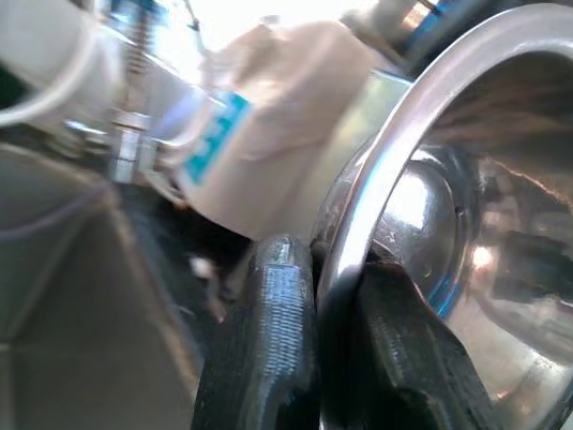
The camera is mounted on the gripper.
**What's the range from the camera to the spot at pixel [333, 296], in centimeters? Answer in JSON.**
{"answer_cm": 7.3}

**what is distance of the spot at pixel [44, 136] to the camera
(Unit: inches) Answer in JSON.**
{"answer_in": 16.6}

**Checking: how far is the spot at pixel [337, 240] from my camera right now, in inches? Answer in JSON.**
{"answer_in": 2.9}

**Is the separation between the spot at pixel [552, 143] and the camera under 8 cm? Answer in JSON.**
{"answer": false}

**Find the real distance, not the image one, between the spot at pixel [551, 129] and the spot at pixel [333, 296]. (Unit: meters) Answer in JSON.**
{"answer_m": 0.098}

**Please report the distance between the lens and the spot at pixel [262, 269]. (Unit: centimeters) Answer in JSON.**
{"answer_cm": 7.1}

